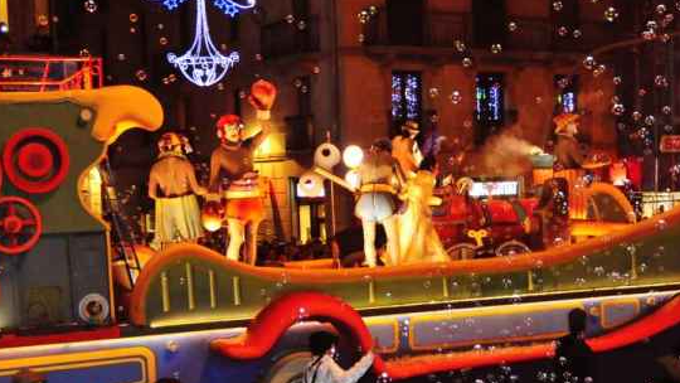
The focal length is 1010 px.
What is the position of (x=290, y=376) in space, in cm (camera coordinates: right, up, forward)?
(-46, -174, 962)

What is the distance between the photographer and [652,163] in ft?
96.0

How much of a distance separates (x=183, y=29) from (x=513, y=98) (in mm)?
10836

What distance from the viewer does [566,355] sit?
362 inches

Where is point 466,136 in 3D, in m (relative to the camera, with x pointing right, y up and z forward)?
(3.28, 1.42, 26.07)

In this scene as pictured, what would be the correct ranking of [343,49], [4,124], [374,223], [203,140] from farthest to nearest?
[203,140] > [343,49] > [374,223] > [4,124]

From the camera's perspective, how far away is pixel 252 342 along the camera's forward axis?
9.35 m

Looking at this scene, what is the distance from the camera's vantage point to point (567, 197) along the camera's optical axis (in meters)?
13.0

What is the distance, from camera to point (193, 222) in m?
10.7

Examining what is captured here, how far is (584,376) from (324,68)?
17.3m

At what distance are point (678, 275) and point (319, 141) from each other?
602 inches

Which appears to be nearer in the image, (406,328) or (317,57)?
(406,328)

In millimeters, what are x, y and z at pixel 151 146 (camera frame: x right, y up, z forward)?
(-5949, 1421, 32902)

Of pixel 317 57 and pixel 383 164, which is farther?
pixel 317 57

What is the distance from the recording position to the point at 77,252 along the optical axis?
9432 mm

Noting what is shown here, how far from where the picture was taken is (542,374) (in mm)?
10869

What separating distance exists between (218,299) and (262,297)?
421 millimetres

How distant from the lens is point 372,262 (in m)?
11.2

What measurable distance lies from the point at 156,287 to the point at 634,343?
5215mm

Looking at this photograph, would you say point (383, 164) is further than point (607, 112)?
No

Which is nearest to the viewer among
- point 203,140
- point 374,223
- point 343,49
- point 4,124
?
point 4,124

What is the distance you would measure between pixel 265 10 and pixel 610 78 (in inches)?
410

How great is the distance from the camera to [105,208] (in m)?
10.6
